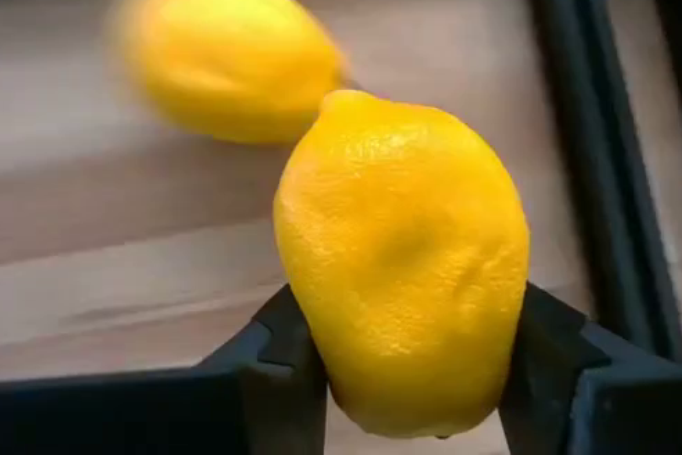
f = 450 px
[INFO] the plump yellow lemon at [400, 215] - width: 4.4 cm.
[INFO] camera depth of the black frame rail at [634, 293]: 16.6 cm.
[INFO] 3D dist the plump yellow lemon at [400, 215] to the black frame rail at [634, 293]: 13.2 cm.
